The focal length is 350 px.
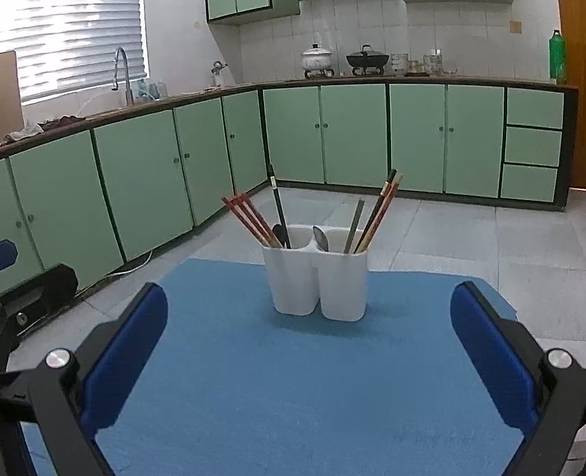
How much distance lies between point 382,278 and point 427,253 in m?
1.092

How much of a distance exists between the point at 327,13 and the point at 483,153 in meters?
1.620

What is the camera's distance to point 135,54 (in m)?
1.913

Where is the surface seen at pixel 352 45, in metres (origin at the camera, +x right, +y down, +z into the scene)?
(0.450, -1.467, 2.349)

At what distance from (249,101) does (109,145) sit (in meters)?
1.147

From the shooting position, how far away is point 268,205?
2292 millimetres

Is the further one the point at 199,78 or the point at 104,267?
the point at 199,78

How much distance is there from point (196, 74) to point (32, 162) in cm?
169.3

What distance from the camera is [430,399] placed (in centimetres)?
35.9

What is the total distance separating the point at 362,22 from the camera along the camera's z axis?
2.224 metres

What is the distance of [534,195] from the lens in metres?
1.742

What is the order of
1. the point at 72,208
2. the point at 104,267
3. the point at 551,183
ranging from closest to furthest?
the point at 72,208 < the point at 104,267 < the point at 551,183

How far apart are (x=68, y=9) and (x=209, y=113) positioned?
3.777 ft

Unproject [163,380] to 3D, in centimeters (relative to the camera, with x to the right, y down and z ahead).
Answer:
(-17.5, 19.8, 42.3)

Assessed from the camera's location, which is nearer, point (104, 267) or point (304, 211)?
point (104, 267)

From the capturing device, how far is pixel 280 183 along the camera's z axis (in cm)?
262.5

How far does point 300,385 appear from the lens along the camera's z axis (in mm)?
412

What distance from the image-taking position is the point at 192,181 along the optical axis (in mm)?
1896

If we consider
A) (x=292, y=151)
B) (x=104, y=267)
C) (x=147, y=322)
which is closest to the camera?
(x=147, y=322)

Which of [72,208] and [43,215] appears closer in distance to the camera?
[43,215]

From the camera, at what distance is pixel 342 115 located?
213.4 centimetres

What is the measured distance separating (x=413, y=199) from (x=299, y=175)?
846 mm

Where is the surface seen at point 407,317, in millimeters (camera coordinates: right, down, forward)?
(170, 124, 497)
